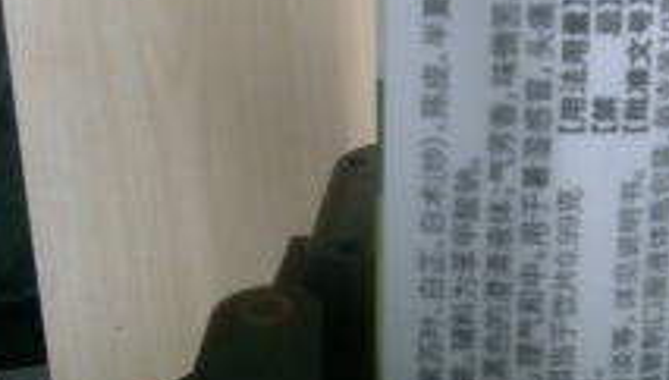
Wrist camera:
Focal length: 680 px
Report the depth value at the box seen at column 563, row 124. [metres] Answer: 0.058
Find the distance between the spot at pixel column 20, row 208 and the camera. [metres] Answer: 0.374
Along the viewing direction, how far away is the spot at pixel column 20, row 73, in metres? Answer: 0.284
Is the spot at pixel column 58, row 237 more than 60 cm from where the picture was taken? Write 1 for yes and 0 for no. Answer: 0
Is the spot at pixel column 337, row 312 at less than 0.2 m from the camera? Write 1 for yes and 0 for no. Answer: 1
